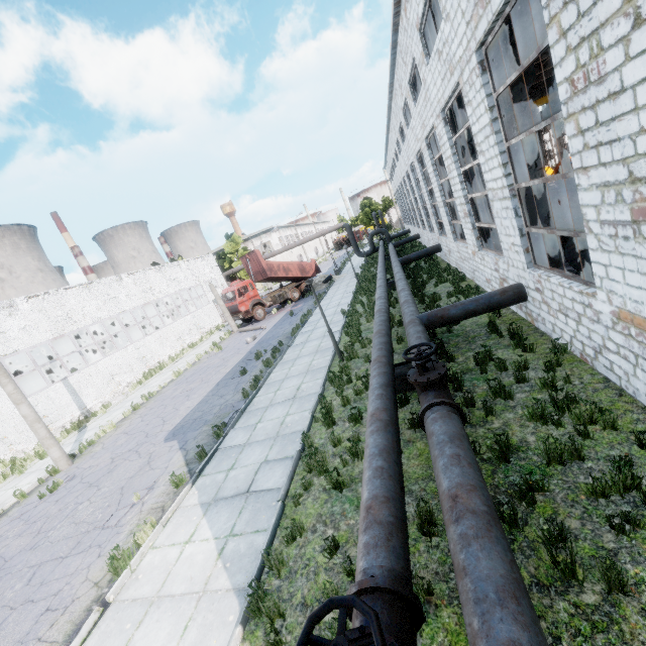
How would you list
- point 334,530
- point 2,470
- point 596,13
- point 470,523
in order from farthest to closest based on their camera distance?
point 2,470, point 334,530, point 596,13, point 470,523

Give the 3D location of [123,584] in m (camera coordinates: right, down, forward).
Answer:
(-3.77, 4.96, 6.11)

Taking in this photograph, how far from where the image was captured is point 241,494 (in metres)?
7.21

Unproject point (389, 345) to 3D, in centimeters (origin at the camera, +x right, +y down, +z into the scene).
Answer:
(182, 62, 888)

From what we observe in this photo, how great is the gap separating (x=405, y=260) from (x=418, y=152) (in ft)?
21.7

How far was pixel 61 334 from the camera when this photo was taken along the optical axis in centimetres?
2003

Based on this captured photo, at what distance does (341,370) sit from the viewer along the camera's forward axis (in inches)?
440

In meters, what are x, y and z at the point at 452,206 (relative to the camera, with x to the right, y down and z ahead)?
(6.74, -6.06, 16.80)

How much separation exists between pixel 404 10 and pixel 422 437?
14410mm

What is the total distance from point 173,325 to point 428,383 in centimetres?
2832

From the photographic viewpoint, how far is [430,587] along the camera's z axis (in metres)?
3.95

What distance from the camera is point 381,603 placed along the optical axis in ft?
9.68

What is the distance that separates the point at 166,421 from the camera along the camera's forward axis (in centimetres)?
1375

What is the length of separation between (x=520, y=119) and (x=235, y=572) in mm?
11365

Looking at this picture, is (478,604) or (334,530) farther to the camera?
(334,530)

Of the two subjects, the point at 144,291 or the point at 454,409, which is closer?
the point at 454,409

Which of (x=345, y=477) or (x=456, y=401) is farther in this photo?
(x=456, y=401)

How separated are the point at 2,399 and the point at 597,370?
2409 centimetres

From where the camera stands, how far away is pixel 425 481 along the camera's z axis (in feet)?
18.5

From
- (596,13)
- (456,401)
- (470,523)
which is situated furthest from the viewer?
(456,401)

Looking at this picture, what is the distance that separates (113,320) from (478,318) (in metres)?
48.3

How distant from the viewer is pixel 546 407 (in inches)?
227

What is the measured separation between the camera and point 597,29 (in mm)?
3820
